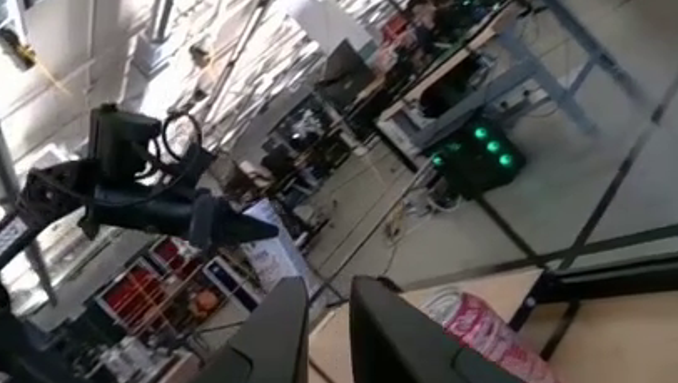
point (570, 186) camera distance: 3.0 m
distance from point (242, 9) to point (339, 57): 1.0 m
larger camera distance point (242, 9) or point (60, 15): point (242, 9)
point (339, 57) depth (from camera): 4.3 m
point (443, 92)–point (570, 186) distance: 1.2 m
